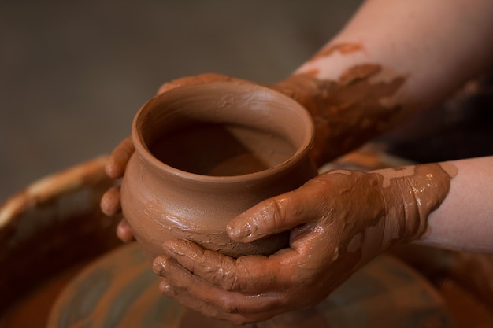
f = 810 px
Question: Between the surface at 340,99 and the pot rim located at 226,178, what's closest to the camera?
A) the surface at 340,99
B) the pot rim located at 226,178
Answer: B)

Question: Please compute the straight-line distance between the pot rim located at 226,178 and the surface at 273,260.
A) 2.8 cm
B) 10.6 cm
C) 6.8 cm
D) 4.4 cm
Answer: C)

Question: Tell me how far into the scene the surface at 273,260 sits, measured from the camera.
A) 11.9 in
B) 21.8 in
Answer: B)

